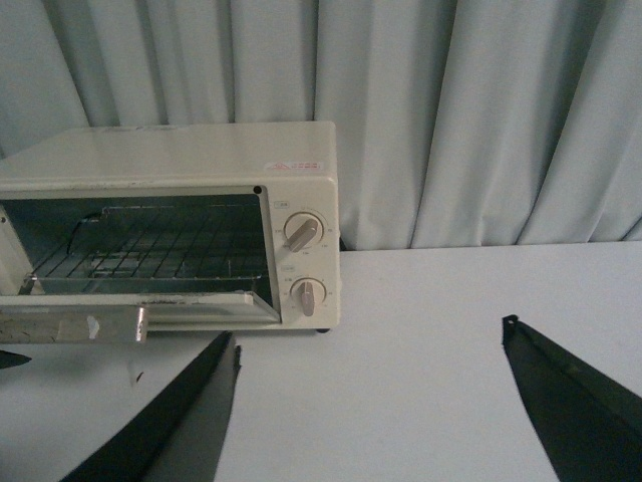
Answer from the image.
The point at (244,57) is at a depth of 0.46 m.
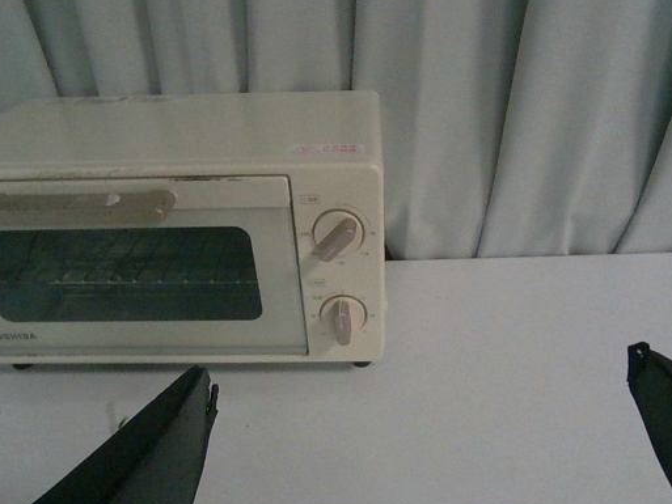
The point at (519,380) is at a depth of 0.45 m.
